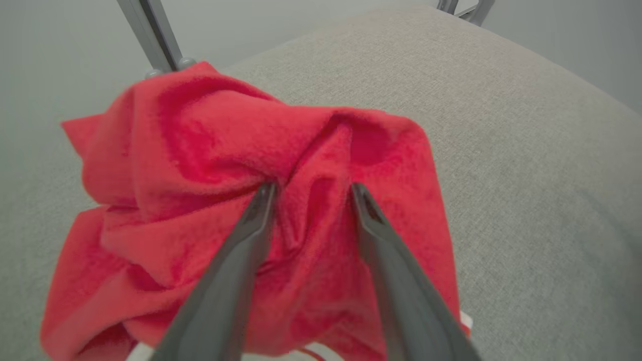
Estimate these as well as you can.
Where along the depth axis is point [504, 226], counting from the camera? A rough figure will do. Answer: It's roughly 19 cm from the lens.
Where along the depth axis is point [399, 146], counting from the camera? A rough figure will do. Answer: It's roughly 12 cm from the lens.
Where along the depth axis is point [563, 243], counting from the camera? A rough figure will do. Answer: It's roughly 19 cm from the lens.
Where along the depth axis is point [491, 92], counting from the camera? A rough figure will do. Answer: It's roughly 28 cm from the lens.
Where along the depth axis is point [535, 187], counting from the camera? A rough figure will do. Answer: It's roughly 21 cm from the lens.
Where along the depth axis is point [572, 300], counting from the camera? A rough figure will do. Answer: It's roughly 17 cm from the lens.
